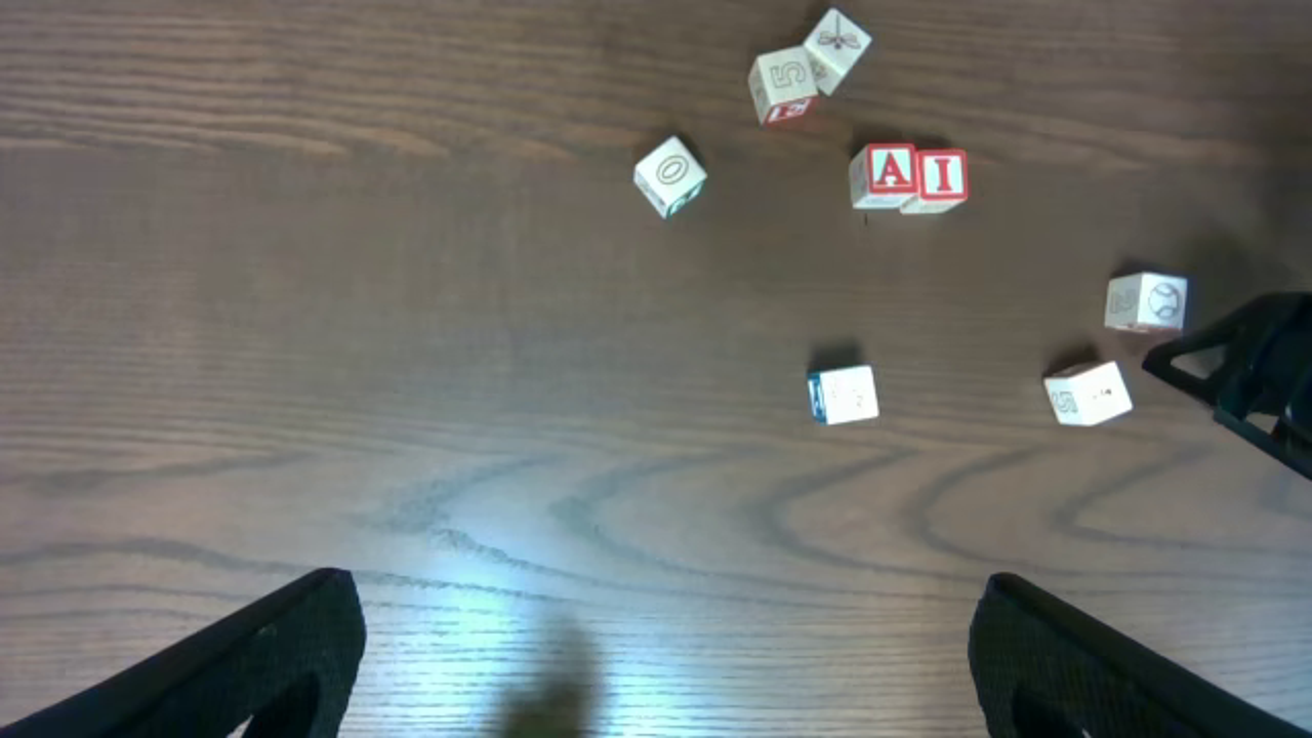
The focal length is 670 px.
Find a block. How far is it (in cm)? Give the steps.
Position in the image: (667, 173)
Edge pixels: (651, 154), (689, 200)
Apparent size = √((689 - 651)² + (200 - 154)²) = 60 px
Actual size ≈ 3.4 cm
Distance from the camera = focal length × actual size / apparent size = 670 × 3.4 / 60 = 38.0 cm
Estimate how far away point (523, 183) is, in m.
0.40
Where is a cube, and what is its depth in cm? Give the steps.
Position in the image: (1144, 296)
Edge pixels: (1145, 273), (1145, 331)
Apparent size = 331 - 273 = 58 px
Actual size ≈ 3.5 cm
Distance from the camera = focal length × actual size / apparent size = 670 × 3.5 / 58 = 40.4 cm
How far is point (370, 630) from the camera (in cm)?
39.0
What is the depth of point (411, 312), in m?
0.40
